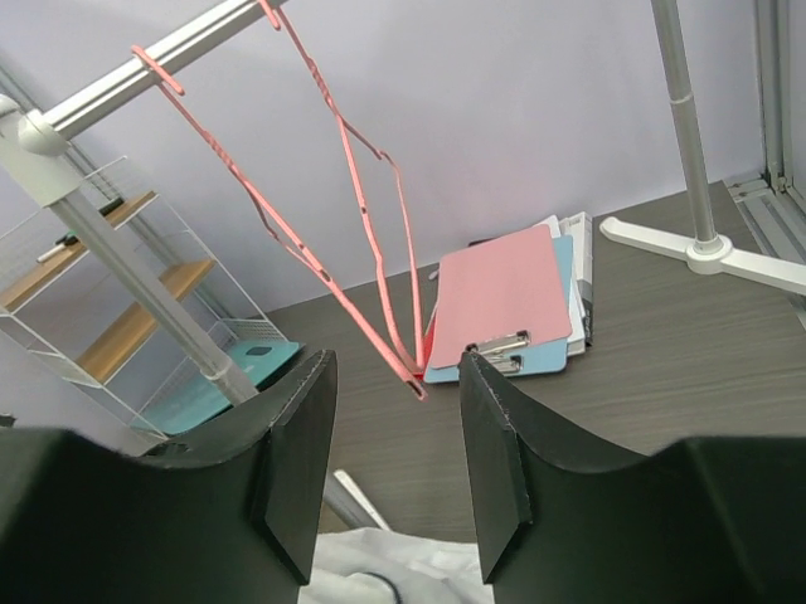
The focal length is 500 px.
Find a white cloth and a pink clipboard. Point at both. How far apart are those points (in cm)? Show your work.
White cloth: pixel (365, 565), depth ≈ 52.3 cm
Pink clipboard: pixel (494, 282), depth ≈ 86.0 cm
Offset in the image plane ≈ 37.2 cm
Depth offset = 86.0 − 52.3 = 33.7 cm
Total distance = √(offset in the image plane² + depth offset²) = √(37.2² + 33.7²) = 50.2 cm
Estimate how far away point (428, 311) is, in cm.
93.4
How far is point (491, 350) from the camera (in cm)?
73.5
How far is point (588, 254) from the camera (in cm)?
82.0
